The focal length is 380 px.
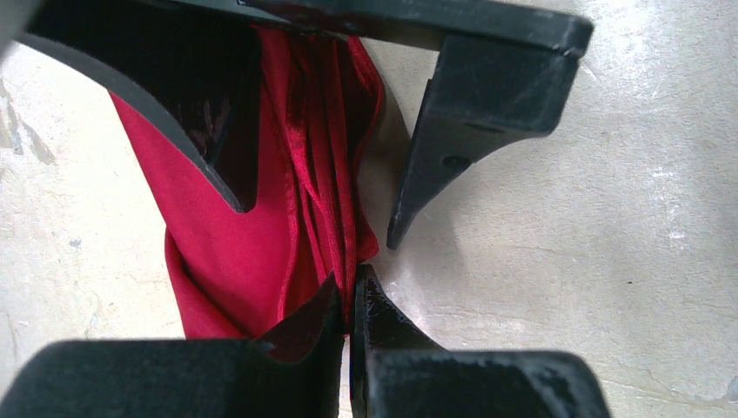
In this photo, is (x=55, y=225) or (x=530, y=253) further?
(x=55, y=225)

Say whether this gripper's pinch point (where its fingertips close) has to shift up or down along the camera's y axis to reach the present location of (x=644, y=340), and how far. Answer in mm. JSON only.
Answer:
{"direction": "down", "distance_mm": 27}

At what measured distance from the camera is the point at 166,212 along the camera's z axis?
193 millimetres

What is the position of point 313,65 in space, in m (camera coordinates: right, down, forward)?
(-0.025, -0.059, 0.150)

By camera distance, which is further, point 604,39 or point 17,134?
point 17,134

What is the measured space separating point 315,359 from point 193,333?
15.5cm

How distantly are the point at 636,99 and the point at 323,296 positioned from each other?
135mm

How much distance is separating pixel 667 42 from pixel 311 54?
13.3 centimetres

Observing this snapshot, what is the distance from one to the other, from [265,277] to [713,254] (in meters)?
0.186

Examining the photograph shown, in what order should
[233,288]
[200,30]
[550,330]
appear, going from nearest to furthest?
[200,30] < [550,330] < [233,288]

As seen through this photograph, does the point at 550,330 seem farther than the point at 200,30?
Yes

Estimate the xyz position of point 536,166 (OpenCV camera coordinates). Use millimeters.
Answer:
(67, -19, 153)

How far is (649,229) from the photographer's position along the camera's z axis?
0.145 metres

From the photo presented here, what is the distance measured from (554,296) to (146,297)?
0.759 feet

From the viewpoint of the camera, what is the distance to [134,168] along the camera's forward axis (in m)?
0.217

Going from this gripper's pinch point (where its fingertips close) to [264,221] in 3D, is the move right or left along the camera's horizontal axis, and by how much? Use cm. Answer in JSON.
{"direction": "left", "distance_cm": 4.5}

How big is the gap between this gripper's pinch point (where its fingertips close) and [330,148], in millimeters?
51

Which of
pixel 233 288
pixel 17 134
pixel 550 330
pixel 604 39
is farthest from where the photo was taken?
pixel 17 134

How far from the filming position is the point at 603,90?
5.58 inches

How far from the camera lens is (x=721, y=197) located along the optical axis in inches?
5.36

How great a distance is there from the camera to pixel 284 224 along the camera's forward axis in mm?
178

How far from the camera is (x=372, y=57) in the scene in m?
0.165

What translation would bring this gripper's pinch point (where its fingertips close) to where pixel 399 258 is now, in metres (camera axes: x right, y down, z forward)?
(0.020, -0.003, 0.029)

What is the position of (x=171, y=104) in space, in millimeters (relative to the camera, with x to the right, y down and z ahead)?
(-59, -31, 108)

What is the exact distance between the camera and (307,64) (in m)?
0.150

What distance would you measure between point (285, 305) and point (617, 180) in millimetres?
152

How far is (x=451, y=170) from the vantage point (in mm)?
106
